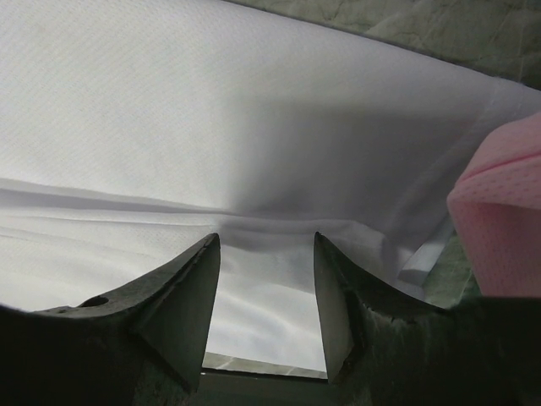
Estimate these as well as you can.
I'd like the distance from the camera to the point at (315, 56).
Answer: about 4.2 inches
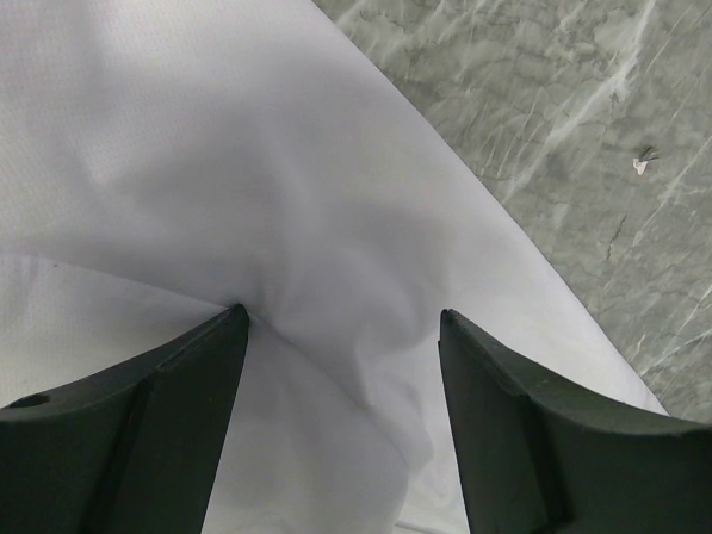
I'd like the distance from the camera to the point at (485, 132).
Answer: about 6.6 inches
